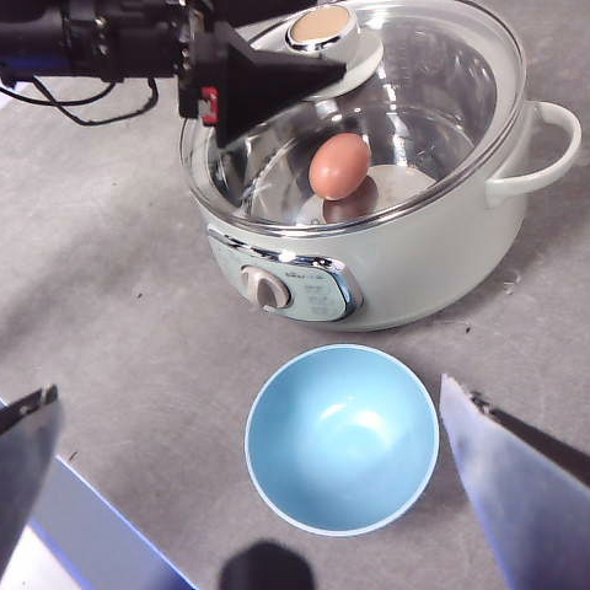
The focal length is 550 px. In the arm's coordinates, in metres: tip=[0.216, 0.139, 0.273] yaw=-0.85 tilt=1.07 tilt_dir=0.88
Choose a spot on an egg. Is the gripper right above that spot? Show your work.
Egg: at (339, 165)
Spot straight below the gripper: below the picture
Gap right in the picture: about 0.020 m
Gap up in the picture: about 0.279 m
Picture right, in the arm's axes = (cos(yaw), sin(yaw)) = (cos(-0.85), sin(-0.85)) = (0.660, -0.751)
Picture up, in the arm's axes = (-sin(yaw), cos(yaw)) = (0.751, 0.660)
Move = gap right * picture right + gap up * picture up = 0.020 * (0.660, -0.751) + 0.279 * (0.751, 0.660) = (0.223, 0.169) m
Goal = tip + move = (0.216, 0.139) + (0.223, 0.169) = (0.439, 0.308) m
Distance to move = sqrt(0.223^2 + 0.169^2) = 0.280 m
Lined up (within 0.02 m)? 0.280 >= 0.02, so no
